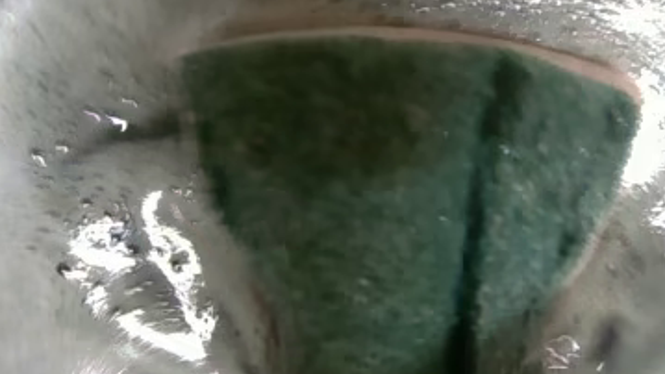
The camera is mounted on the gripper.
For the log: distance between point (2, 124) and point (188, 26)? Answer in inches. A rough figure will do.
1 inch.
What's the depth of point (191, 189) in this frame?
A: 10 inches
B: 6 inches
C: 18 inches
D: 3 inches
D
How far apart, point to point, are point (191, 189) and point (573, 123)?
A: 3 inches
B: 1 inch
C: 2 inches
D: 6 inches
C
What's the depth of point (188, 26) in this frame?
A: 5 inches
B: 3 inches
B
